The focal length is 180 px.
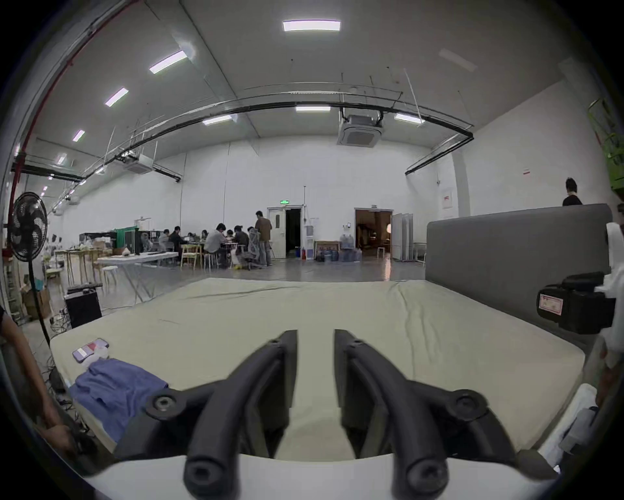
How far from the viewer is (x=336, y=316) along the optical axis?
79.5cm

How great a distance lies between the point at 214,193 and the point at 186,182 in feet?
6.189

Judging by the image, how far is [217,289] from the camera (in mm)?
1151

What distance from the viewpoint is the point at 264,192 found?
281.11 inches

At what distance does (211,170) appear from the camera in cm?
706.8

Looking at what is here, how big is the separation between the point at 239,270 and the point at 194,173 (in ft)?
19.506

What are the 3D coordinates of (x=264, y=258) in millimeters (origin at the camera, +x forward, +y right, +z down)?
(5297, -1396, 243)

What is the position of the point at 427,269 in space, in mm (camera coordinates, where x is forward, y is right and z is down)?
(1380, 985, 157)

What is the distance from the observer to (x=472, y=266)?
83.6 centimetres

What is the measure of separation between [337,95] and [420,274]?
5563mm

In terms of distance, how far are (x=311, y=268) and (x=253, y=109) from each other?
4.398 meters

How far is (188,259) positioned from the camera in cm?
478.8

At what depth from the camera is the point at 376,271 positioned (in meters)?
4.838

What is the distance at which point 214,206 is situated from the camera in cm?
714.7

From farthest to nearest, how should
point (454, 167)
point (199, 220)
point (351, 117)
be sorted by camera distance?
point (199, 220) → point (454, 167) → point (351, 117)

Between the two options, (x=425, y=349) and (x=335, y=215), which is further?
(x=335, y=215)

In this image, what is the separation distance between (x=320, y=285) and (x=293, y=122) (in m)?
6.964

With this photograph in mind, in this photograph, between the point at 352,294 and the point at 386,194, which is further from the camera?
the point at 386,194

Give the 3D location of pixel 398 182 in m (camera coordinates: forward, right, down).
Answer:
(7.019, 3.679, -2.909)

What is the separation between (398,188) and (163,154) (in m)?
11.577

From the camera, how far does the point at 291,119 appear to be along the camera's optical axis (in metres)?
5.784

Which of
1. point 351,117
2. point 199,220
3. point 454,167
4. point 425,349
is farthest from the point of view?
point 199,220

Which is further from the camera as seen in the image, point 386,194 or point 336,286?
point 386,194
